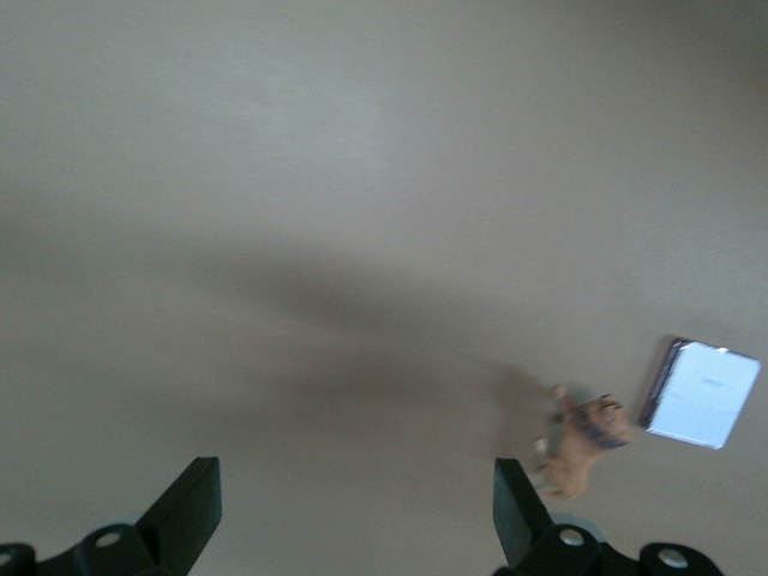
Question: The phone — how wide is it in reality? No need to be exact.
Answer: 8 centimetres

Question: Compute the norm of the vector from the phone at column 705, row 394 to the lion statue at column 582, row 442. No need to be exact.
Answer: 14 centimetres

